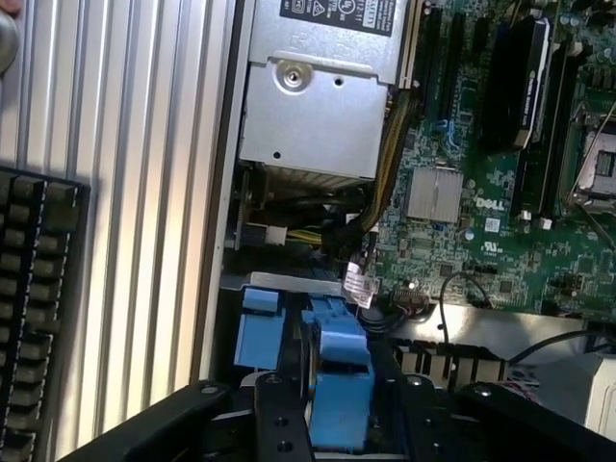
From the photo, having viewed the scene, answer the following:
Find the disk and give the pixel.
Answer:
(339,379)

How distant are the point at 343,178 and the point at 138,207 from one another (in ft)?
0.728

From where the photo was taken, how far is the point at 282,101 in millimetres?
168

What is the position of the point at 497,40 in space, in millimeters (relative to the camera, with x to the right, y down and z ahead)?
(154, -158, 304)

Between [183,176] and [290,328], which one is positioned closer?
[290,328]

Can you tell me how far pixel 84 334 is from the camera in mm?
337

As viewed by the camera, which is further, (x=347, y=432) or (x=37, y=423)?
(x=37, y=423)

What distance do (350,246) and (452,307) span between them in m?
0.138

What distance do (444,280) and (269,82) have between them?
0.799 ft

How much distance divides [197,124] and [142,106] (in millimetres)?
49

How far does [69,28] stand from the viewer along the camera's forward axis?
317 mm

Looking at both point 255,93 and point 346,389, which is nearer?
point 346,389

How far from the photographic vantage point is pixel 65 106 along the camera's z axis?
12.61 inches

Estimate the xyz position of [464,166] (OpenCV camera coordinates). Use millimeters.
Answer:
(137, -60, 330)

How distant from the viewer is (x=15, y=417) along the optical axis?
304 mm

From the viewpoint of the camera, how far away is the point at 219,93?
33.3 centimetres

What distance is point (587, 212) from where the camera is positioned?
0.327m

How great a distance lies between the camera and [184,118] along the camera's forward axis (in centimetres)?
33.1
